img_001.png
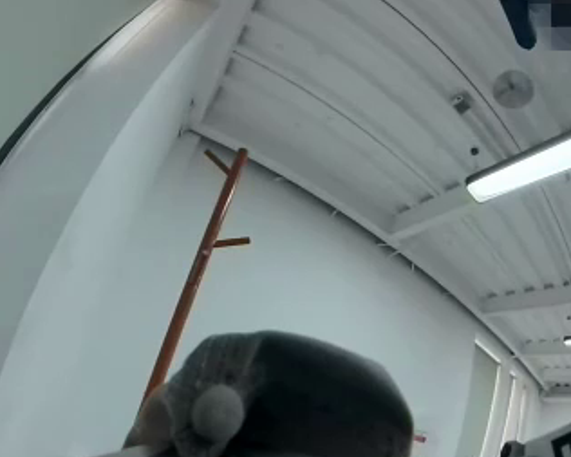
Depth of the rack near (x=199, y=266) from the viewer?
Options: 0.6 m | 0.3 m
0.6 m
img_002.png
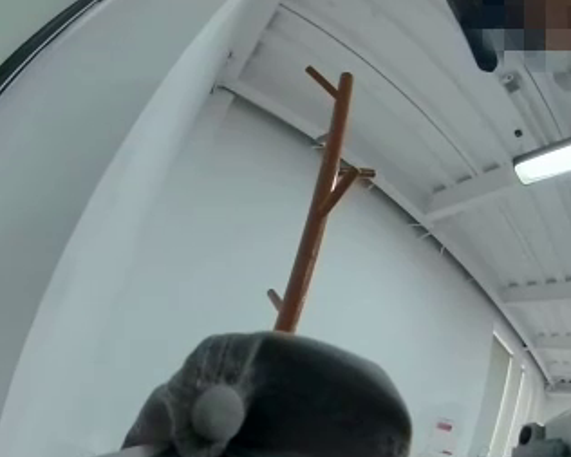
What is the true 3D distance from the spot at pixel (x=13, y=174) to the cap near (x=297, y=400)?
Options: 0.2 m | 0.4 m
0.4 m
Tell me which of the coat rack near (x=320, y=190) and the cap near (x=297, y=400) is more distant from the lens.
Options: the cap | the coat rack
the coat rack
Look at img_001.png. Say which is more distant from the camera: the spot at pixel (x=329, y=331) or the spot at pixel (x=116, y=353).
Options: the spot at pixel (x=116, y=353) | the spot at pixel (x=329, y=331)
the spot at pixel (x=329, y=331)
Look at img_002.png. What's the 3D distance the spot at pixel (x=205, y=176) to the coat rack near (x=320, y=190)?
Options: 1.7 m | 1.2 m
1.2 m
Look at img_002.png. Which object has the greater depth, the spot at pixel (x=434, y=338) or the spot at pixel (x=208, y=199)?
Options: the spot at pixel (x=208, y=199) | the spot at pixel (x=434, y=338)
the spot at pixel (x=434, y=338)
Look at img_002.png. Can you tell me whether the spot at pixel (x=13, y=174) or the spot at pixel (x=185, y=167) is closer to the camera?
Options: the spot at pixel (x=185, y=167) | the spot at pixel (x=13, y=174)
the spot at pixel (x=13, y=174)
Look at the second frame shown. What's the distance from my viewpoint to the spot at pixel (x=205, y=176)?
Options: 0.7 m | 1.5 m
1.5 m
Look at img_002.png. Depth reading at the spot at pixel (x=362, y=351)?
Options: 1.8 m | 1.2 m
1.8 m
